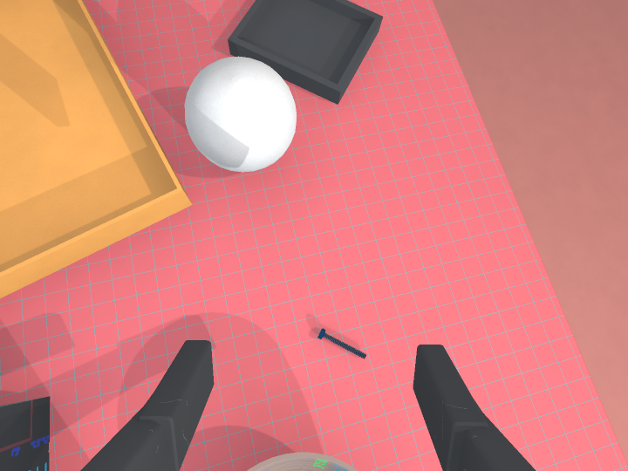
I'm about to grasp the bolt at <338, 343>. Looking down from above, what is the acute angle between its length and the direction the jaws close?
26°.
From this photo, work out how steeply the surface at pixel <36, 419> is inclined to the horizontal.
90°.
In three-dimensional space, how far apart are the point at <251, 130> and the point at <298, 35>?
109 mm.
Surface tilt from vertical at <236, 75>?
83°.
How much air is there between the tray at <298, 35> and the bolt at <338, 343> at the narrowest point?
137 mm.
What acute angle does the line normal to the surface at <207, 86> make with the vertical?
27°.
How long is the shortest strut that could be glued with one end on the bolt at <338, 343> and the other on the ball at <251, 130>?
89 mm.
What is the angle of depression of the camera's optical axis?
73°.
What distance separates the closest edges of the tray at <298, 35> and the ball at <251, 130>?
26 mm.
